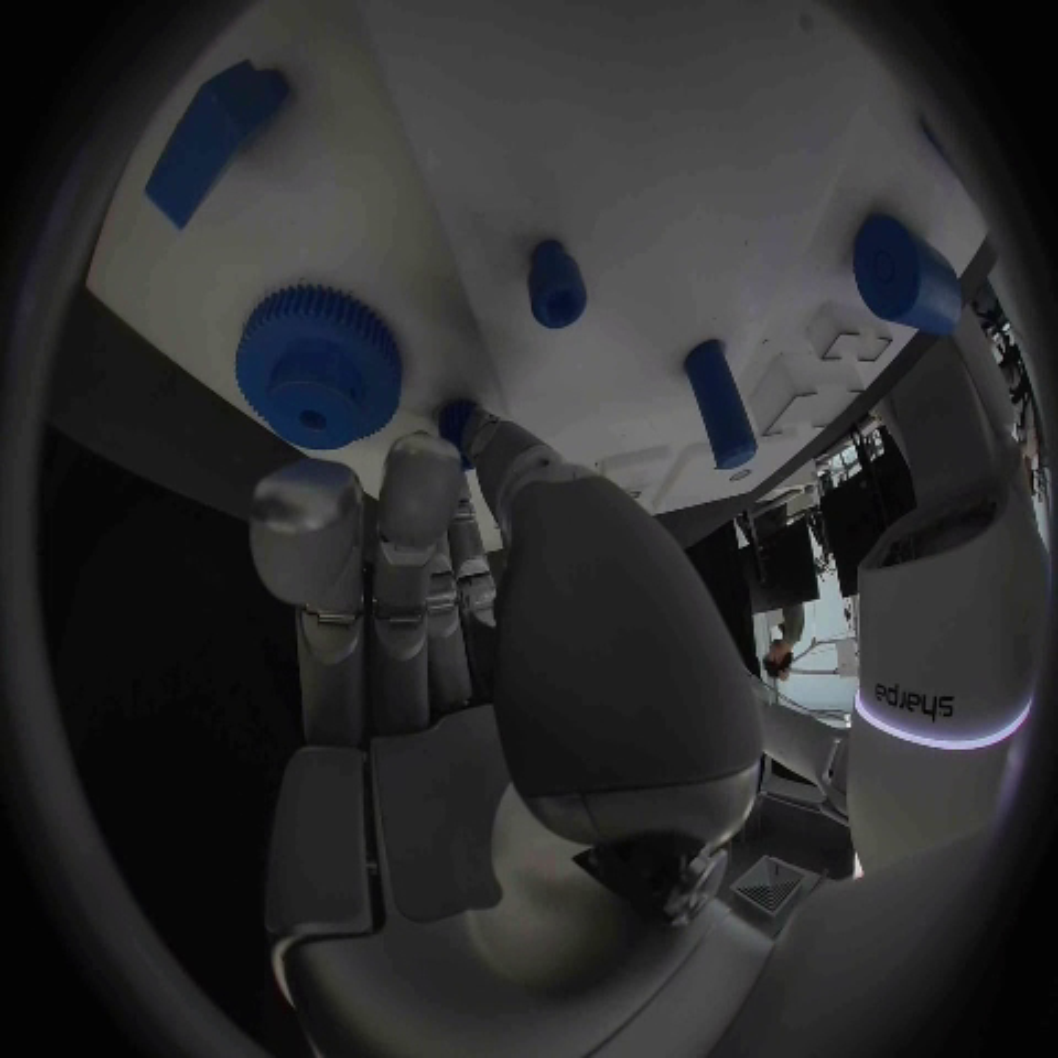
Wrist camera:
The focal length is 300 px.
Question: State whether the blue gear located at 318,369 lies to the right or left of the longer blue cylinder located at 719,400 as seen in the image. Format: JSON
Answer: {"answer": "left"}

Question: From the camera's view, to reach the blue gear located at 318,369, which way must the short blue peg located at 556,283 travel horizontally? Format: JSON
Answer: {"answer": "left"}

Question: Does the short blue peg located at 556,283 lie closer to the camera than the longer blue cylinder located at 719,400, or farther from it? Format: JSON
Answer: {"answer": "closer"}

